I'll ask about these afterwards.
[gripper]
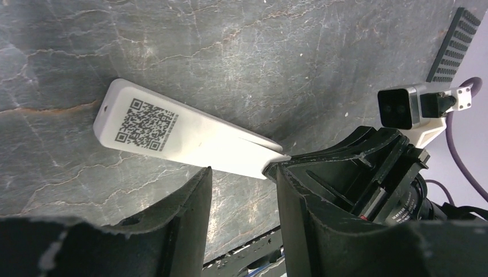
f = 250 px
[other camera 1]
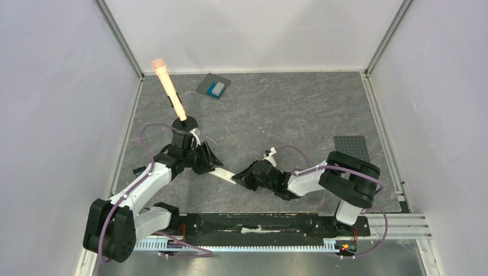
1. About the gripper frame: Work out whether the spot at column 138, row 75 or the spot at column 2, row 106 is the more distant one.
spot at column 138, row 75
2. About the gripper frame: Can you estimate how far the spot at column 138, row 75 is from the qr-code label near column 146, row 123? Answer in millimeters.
31
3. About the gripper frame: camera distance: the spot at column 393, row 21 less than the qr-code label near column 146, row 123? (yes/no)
no
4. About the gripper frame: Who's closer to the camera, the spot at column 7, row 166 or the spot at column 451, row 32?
spot at column 7, row 166
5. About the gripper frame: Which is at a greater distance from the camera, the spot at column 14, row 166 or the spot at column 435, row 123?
spot at column 435, row 123
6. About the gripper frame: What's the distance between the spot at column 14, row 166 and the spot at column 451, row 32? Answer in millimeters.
603
